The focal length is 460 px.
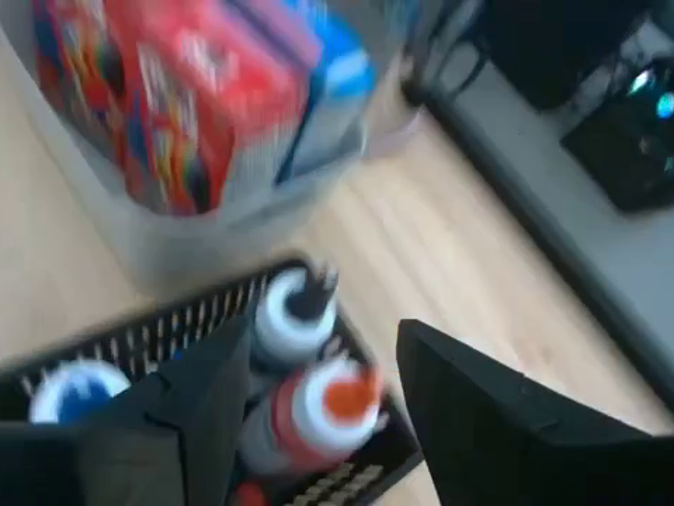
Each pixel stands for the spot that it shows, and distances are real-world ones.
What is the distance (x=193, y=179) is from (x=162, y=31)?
6.1cm

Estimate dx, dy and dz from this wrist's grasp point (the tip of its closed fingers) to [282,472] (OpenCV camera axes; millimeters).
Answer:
(-22, 71, 76)

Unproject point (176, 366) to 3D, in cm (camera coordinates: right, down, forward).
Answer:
(-2.7, 1.9, 7.4)

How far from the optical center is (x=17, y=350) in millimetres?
200

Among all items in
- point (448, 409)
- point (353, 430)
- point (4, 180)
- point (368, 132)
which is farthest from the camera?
point (368, 132)

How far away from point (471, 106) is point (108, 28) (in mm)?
2058

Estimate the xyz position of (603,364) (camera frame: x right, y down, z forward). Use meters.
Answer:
(0.195, 0.082, 0.355)

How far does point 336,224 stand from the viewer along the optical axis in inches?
12.64

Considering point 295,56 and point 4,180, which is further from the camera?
point 4,180

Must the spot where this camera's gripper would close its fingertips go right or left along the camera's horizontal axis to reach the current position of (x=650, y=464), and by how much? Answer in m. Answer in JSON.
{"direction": "right", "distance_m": 0.030}

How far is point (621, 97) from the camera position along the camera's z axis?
6.432 ft

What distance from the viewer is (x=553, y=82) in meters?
2.158

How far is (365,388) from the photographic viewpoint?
13.9 cm

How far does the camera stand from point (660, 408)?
13.96 inches

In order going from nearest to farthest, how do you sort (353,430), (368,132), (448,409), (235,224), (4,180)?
(448,409), (353,430), (235,224), (4,180), (368,132)

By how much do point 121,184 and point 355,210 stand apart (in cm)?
16.0

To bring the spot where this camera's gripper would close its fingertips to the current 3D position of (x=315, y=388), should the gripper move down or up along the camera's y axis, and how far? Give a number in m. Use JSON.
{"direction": "down", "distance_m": 0.026}

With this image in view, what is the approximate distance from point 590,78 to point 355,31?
215.9cm

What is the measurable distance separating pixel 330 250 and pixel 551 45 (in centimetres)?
221.2

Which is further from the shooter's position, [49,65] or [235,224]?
[49,65]

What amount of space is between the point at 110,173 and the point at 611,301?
0.373 meters

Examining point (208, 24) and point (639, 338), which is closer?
point (208, 24)

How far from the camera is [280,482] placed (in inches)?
7.86

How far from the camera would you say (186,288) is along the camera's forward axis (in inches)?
9.77

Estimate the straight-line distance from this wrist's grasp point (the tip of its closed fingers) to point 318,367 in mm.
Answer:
52

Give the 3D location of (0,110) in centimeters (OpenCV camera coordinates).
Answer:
(-20.6, -8.8, 25.9)

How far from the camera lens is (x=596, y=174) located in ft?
6.806
